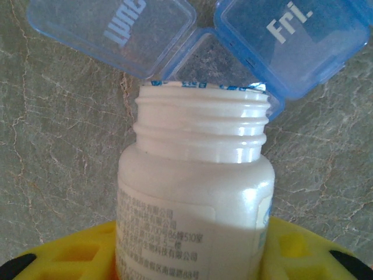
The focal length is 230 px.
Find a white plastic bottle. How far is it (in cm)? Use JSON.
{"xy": [196, 192], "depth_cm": 5.2}
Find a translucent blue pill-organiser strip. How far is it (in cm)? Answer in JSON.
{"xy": [280, 40], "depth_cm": 7.0}
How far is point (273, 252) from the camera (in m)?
0.063
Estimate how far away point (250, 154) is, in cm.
5.8
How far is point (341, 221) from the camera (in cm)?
11.9
